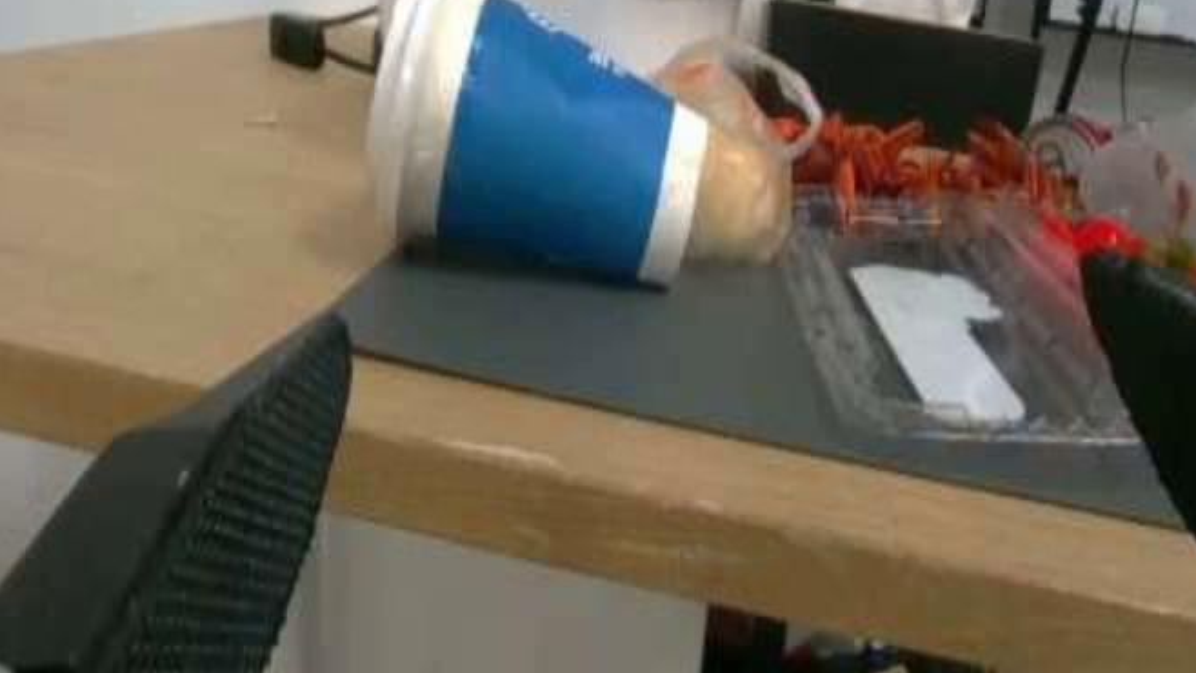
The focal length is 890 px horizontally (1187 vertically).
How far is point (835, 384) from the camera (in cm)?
28.7
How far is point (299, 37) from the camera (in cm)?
64.5
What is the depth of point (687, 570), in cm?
23.4
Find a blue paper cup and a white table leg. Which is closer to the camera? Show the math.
Blue paper cup: pixel (518, 144), depth ~ 32.4 cm
White table leg: pixel (300, 657), depth ~ 93.4 cm
Comparison: 32.4 < 93.4
Closer: blue paper cup
